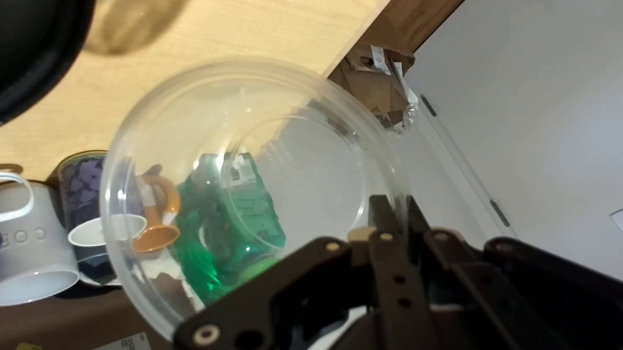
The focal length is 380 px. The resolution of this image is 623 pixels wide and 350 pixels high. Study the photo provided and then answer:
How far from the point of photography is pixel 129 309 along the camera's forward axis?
58.6 cm

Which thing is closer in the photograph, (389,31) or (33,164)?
(33,164)

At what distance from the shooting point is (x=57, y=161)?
463 mm

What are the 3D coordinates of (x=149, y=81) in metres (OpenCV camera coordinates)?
(-0.173, -0.100, 0.415)

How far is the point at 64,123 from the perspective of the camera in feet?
1.366

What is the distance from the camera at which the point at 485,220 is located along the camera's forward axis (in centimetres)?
200.6

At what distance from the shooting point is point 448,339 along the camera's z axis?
84 millimetres

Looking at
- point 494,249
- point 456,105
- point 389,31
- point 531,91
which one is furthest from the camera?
point 456,105

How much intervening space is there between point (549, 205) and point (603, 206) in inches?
8.49

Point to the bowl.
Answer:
(302, 166)

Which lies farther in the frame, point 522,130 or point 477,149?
point 477,149

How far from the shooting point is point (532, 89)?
5.856 ft

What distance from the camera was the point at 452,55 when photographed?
2.120 metres

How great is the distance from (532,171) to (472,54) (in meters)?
0.685

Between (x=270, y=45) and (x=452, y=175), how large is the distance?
74.86 inches

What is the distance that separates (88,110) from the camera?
0.414m

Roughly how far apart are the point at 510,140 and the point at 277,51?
5.797 ft

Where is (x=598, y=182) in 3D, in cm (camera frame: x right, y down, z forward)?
(121.7, 3.0, 160.0)
